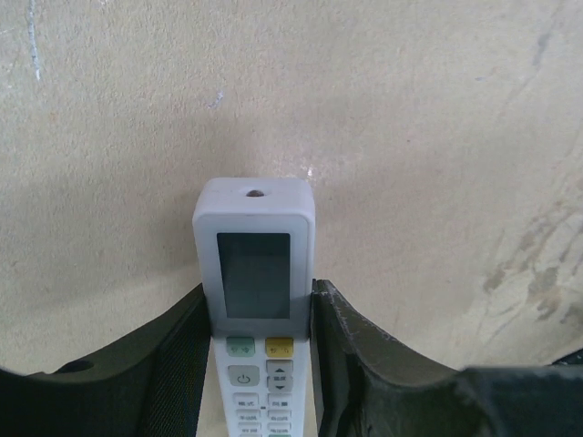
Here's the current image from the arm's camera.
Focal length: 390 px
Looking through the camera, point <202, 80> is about 13.6 centimetres away.
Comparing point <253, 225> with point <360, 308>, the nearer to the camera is point <253, 225>.
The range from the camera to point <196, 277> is 16.5 centimetres.
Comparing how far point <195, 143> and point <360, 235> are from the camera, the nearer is point <195, 143>.
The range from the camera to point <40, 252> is 13.9 centimetres.
